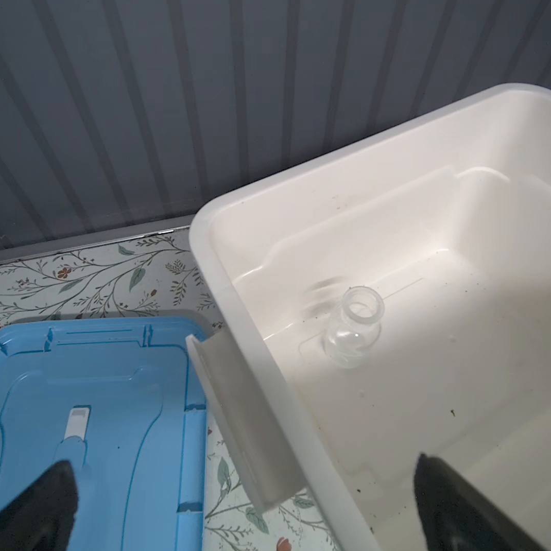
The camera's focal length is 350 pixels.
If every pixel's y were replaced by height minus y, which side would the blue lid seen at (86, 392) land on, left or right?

left

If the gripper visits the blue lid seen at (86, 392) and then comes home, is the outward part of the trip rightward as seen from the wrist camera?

no

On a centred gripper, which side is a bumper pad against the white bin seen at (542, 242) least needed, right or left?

left

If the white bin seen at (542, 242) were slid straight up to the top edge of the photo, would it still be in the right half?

yes

